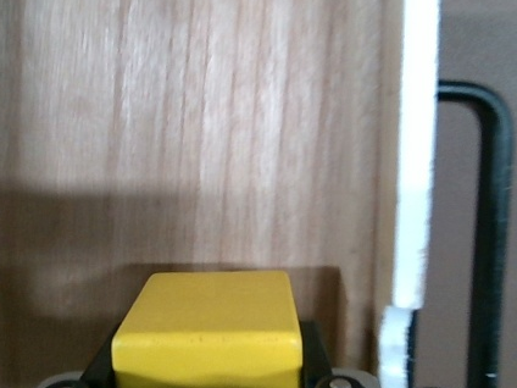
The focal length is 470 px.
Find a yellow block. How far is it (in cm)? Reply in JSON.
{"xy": [207, 354], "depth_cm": 12.3}
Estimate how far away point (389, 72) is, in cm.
14.0
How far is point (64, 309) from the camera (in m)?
0.213
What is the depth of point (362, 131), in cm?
15.7
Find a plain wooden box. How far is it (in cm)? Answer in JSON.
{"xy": [201, 97], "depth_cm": 19.9}
